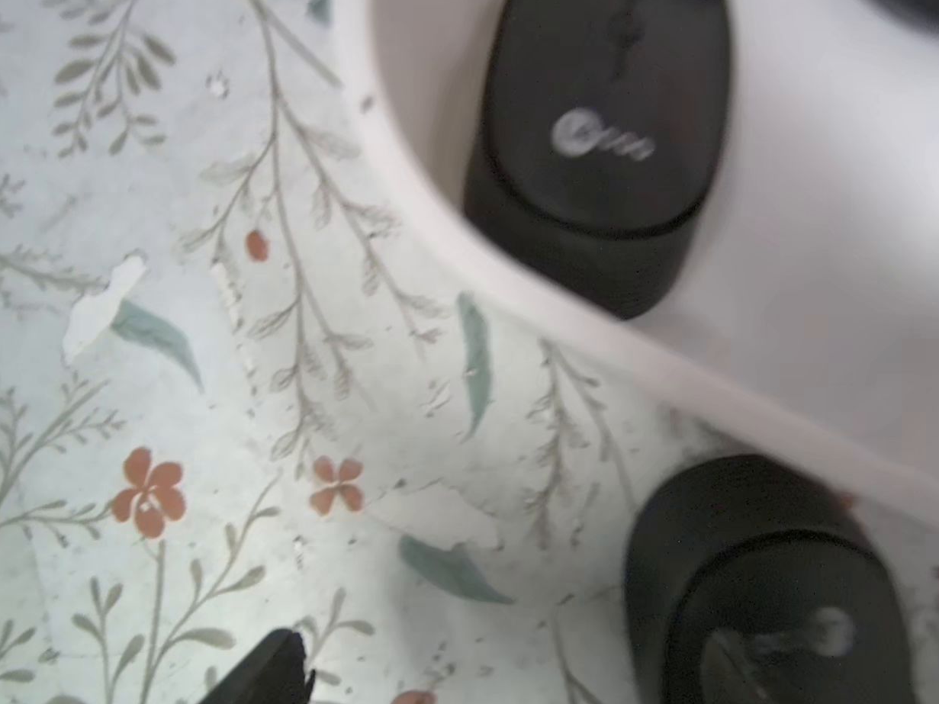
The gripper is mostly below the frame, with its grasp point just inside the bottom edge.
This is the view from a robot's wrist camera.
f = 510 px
Shift the hand to face the black mouse: how much over and up or down? Answer: 0.02 m right / 0.09 m up
From the tips of the fingers, how far forward along the approach axis is the black mouse? Answer: roughly 0.06 m
